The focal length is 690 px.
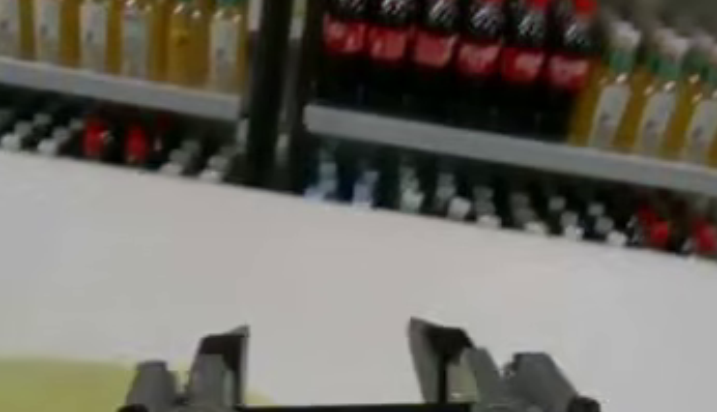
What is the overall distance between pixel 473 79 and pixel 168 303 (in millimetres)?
768

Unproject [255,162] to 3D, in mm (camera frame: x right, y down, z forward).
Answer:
(-160, -67, 1058)

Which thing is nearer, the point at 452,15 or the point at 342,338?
the point at 342,338

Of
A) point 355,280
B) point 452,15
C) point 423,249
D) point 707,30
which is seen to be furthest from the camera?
point 707,30

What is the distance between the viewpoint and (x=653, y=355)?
0.503m

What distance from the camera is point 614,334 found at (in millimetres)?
520

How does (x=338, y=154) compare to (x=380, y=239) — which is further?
(x=338, y=154)

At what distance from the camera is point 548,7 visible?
1080 millimetres

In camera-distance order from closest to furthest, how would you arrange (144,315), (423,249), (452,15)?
(144,315) < (423,249) < (452,15)

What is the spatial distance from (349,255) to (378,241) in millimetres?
40

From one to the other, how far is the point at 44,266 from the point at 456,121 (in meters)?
0.787

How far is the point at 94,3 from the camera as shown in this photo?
107.3 centimetres

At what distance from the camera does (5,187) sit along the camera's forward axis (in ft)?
1.831

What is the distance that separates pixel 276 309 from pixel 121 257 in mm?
124

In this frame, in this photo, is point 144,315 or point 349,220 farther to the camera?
point 349,220

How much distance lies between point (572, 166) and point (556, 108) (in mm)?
99

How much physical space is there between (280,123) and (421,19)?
10.97 inches

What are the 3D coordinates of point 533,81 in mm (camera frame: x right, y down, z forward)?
(277, -198, 1108)

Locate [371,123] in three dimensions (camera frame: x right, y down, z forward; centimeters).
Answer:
(2.0, -13.2, 110.0)

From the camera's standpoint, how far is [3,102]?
1330 millimetres

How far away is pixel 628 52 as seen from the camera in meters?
1.082

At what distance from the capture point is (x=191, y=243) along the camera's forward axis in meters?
0.531

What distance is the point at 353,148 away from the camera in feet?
4.414
